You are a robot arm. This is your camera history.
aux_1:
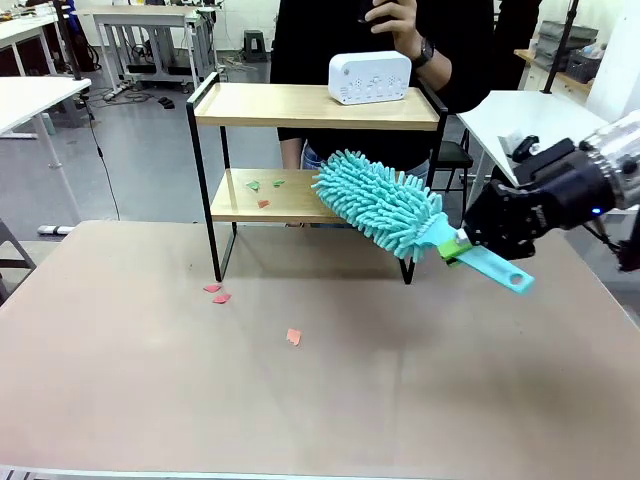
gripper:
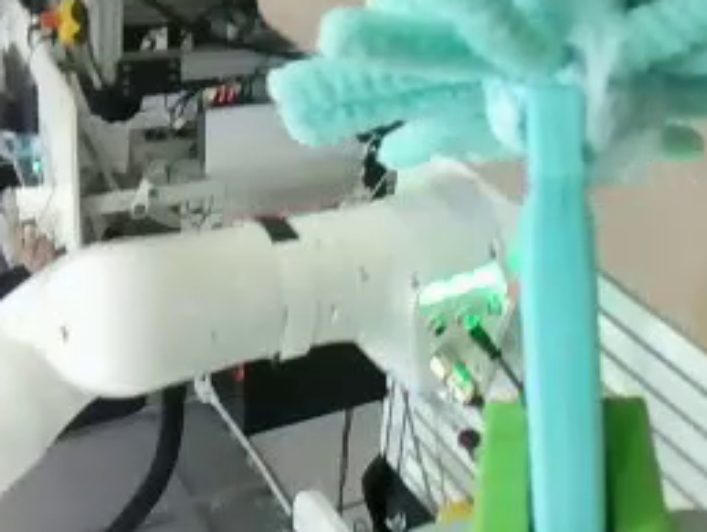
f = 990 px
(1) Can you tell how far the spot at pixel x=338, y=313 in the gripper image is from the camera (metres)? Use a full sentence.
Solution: The z-distance from the camera to the spot at pixel x=338, y=313 in the gripper image is 0.786 meters.
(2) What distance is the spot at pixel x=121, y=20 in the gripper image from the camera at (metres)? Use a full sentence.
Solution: Looking through the camera, the spot at pixel x=121, y=20 in the gripper image is about 2.023 meters away.
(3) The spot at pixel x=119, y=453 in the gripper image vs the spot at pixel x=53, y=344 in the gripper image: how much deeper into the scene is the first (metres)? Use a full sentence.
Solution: The difference in camera distance, the spot at pixel x=119, y=453 in the gripper image minus the spot at pixel x=53, y=344 in the gripper image, is 3.276 meters.
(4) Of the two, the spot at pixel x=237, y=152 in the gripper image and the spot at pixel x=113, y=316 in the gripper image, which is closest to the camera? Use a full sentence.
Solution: Comparing how far the spot at pixel x=237, y=152 in the gripper image and the spot at pixel x=113, y=316 in the gripper image are from the camera, the nearer is the spot at pixel x=113, y=316 in the gripper image.
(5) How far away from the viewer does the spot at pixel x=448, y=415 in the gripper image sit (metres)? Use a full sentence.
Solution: The distance between the lens and the spot at pixel x=448, y=415 in the gripper image is 0.948 meters.
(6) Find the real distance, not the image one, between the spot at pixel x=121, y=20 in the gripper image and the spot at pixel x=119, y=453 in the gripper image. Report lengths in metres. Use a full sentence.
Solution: From the spot at pixel x=121, y=20 in the gripper image to the spot at pixel x=119, y=453 in the gripper image it is 2.366 meters.
